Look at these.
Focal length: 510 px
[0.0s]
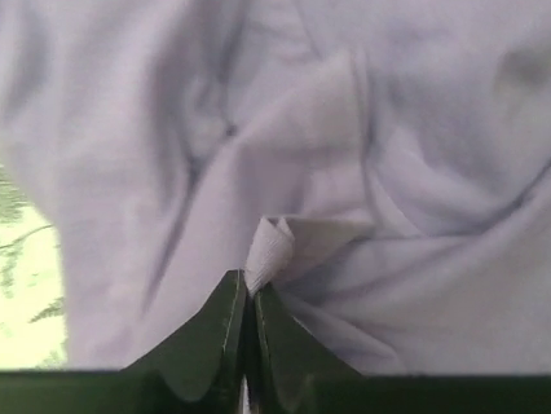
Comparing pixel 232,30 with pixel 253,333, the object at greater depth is pixel 232,30.
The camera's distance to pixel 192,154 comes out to 199 mm.
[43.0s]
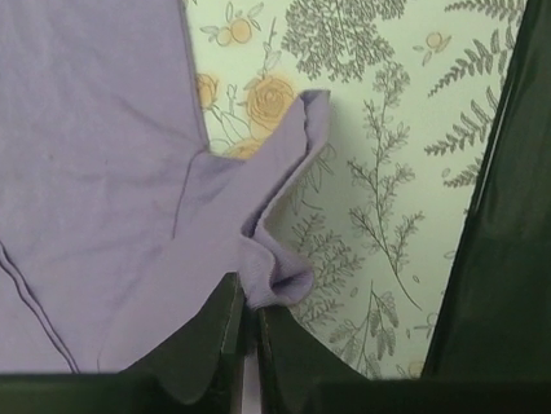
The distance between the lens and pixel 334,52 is 273 mm.
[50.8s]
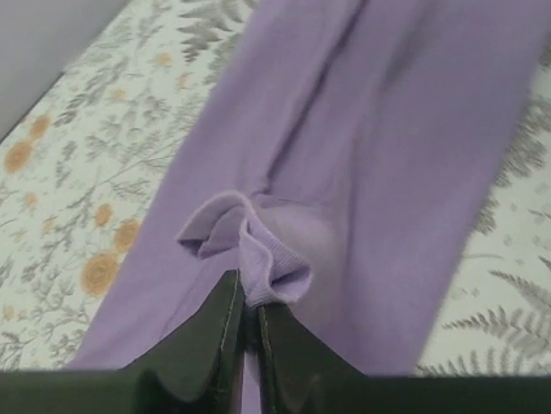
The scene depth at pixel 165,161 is 447 mm.
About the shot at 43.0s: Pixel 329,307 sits 282 mm from the camera.
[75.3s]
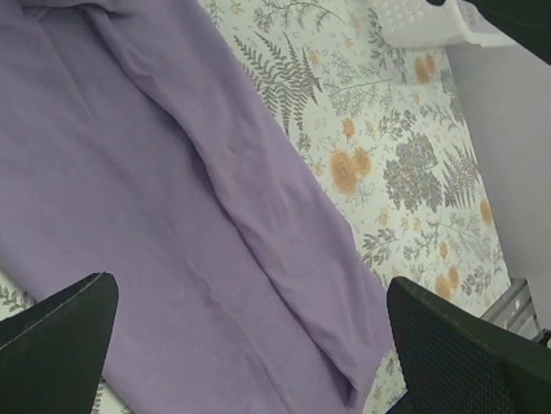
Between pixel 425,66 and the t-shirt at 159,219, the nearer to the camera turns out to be the t-shirt at 159,219.
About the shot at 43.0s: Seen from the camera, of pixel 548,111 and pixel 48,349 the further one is pixel 48,349.
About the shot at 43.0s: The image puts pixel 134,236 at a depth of 299 mm.
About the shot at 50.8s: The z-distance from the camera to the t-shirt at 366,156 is 365 mm.
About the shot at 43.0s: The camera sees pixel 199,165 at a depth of 289 mm.
